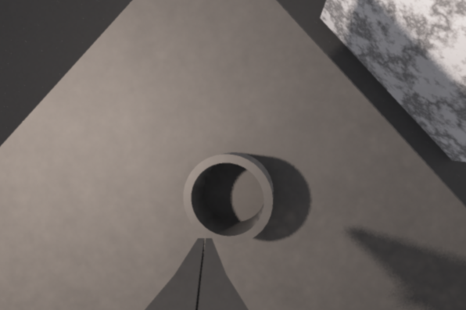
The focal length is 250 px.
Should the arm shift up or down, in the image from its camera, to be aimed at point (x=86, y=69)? up
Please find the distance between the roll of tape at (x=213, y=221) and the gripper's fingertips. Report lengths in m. ~0.120 metres
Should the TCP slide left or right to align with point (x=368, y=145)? right
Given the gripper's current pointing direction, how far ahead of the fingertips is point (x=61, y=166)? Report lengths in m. ~0.187 metres
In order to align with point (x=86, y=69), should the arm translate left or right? left
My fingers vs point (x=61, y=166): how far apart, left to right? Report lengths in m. left 0.212 metres
